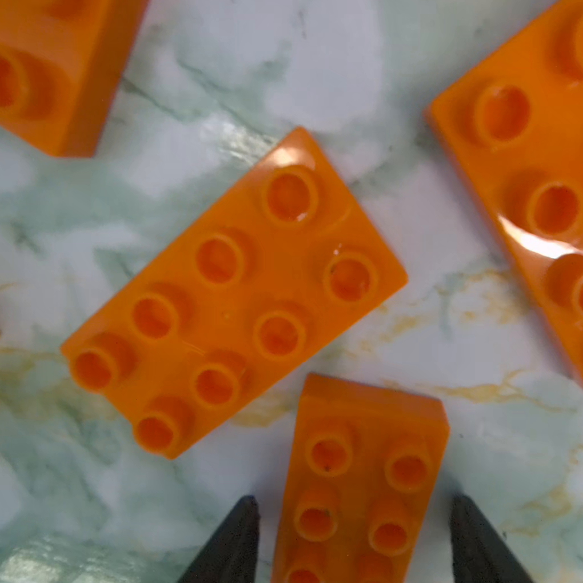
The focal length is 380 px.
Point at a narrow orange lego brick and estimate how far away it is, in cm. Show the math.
Location: (355, 512)
Edge pixels: (282, 506), (419, 533)
Size in pixels = sqrt((419 - 282)^2 + (533 - 506)^2) = 140 px
True size: about 3.0 cm
Depth = focal length * true size / size in pixels = 380 * 3.0 / 140 = 8.1 cm
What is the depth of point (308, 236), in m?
0.069
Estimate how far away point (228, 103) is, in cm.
7.1
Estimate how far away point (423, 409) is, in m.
0.082
